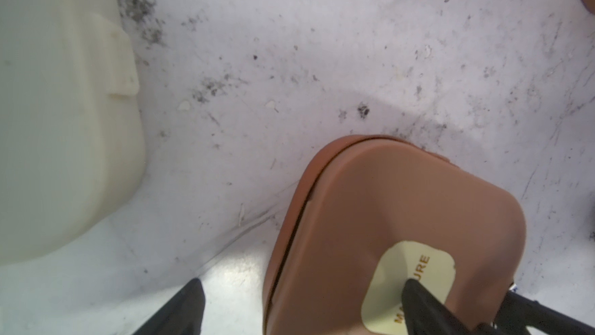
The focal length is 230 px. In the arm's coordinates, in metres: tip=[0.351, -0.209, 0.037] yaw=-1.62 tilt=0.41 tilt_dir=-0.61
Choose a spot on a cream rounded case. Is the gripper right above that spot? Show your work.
Cream rounded case: pixel (50, 121)
Spot straight below the gripper: (306, 292)
Offset right in the image: about -0.072 m
Offset up in the image: about 0.066 m
Image right, in the arm's axes = (cos(yaw), sin(yaw)) = (cos(-1.62), sin(-1.62)) = (-0.049, -0.999)
Image up, in the arm's axes = (-sin(yaw), cos(yaw)) = (0.999, -0.049)
Move = offset right * image right + offset up * image up = -0.072 * (-0.049, -0.999) + 0.066 * (0.999, -0.049) = (0.069, 0.069) m
Target = tip + move = (0.351, -0.209) + (0.069, 0.069) = (0.420, -0.140) m
Distance to move = sqrt(0.069^2 + 0.069^2) = 0.098 m
Lined up (within 0.02 m)? 0.098 >= 0.02, so no
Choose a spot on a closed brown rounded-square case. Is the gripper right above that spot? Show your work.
Closed brown rounded-square case: pixel (391, 209)
Spot straight below the gripper: (306, 292)
Offset right in the image: about 0.031 m
Offset up in the image: about 0.035 m
Image right, in the arm's axes = (cos(yaw), sin(yaw)) = (cos(-1.62), sin(-1.62)) = (-0.049, -0.999)
Image up, in the arm's axes = (-sin(yaw), cos(yaw)) = (0.999, -0.049)
Move = offset right * image right + offset up * image up = 0.031 * (-0.049, -0.999) + 0.035 * (0.999, -0.049) = (0.033, -0.033) m
Target = tip + move = (0.351, -0.209) + (0.033, -0.033) = (0.384, -0.242) m
Distance to move = sqrt(0.033^2 + (-0.033)^2) = 0.047 m
Lined up (within 0.02 m)? 0.047 >= 0.02, so no
